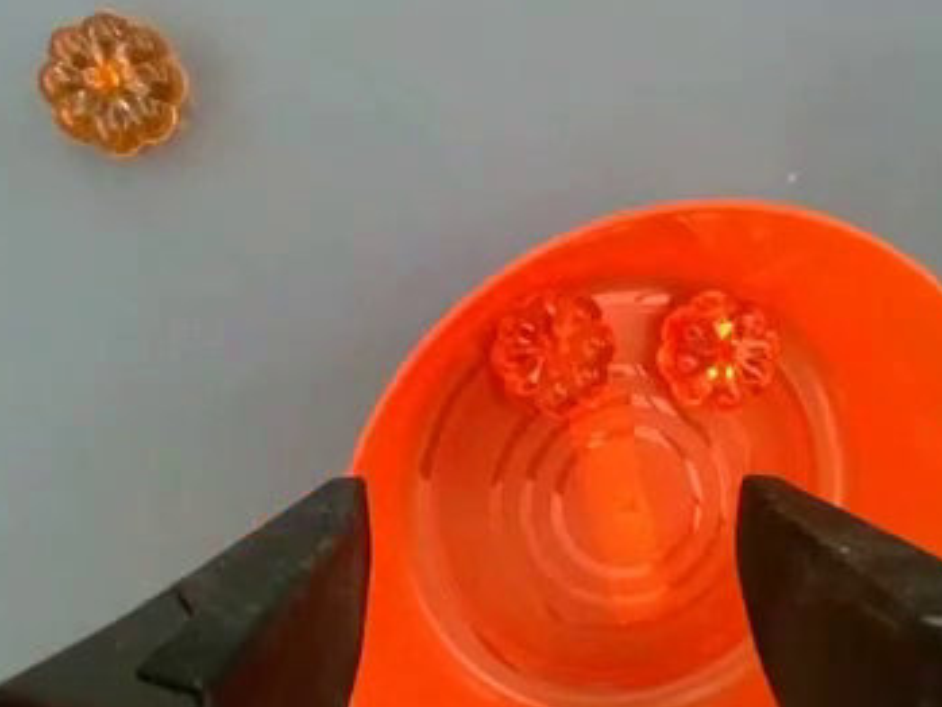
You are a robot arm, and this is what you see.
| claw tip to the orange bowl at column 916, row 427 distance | 9 cm |
